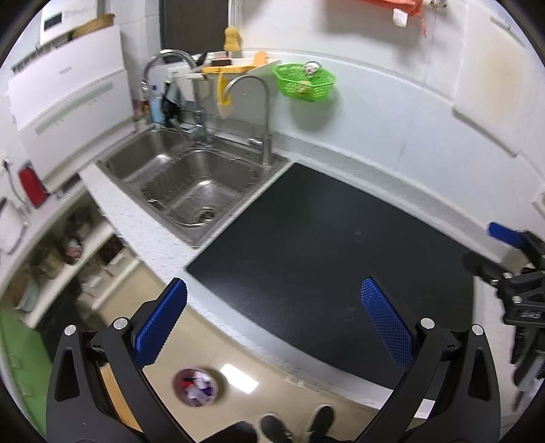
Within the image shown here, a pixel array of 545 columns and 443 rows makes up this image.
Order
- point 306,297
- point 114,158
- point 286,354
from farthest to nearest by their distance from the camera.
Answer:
point 114,158, point 306,297, point 286,354

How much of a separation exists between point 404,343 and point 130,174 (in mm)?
1095

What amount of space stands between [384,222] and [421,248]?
0.12 metres

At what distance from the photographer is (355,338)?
0.980 feet

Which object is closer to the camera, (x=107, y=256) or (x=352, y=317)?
(x=352, y=317)

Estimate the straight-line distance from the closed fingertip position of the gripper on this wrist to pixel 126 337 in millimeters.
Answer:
93

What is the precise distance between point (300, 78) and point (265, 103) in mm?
128

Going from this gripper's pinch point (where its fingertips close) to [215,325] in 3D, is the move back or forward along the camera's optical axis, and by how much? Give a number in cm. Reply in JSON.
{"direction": "forward", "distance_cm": 18.3}

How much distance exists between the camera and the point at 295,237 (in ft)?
1.45

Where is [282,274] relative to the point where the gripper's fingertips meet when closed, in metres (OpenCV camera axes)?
(0.020, 0.064, 0.253)

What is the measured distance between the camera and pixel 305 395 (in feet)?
2.60

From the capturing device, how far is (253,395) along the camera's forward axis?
79.1 centimetres

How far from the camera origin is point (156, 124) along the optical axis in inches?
34.18

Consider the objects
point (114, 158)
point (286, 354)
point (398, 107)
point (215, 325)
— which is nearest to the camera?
point (286, 354)

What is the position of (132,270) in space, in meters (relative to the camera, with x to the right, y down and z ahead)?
(-0.950, 0.333, 1.167)

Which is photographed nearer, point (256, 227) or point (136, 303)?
point (256, 227)

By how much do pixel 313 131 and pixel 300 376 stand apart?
2.028 ft

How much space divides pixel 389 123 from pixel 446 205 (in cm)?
29.1

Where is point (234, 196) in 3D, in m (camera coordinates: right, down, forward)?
(-0.132, -0.086, 0.719)

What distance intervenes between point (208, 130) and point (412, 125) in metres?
0.75

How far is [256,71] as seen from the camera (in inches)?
16.22

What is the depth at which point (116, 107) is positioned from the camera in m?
0.63

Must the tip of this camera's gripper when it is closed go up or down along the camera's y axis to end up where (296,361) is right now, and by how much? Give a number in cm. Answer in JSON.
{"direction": "down", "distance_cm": 18.7}

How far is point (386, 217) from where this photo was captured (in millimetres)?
490

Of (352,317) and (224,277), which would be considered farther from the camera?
(224,277)

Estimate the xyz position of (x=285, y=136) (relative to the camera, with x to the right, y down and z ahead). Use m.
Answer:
(0.043, -0.277, 0.644)

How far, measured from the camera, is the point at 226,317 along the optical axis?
0.32 meters
